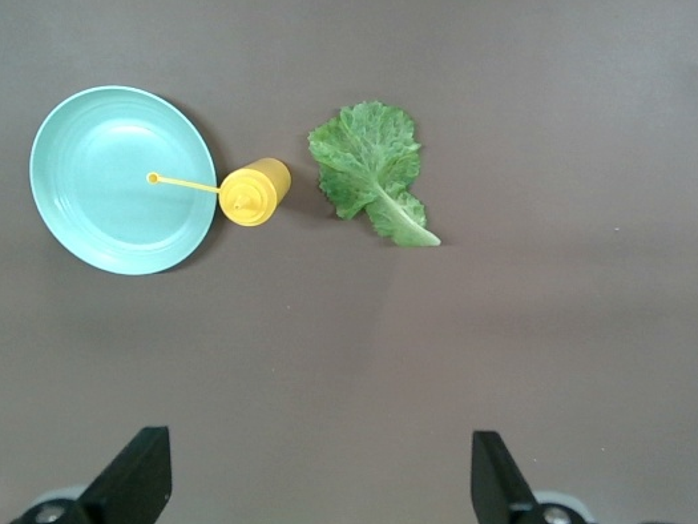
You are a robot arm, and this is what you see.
Query: From where this photo was taken, how far away is pixel x=696, y=242 in cm?
Result: 56.6
Query: From where this photo was taken, how far away is pixel x=111, y=329 in cm?
Result: 61.5
Query: From where this photo was taken, how far away is pixel x=290, y=459 in cm?
Result: 65.2
Query: From where this photo was taken, how far away is pixel x=330, y=483 in cm?
Result: 65.9
Query: From where this photo was taken, how far away is pixel x=214, y=347 in cm?
Result: 61.7
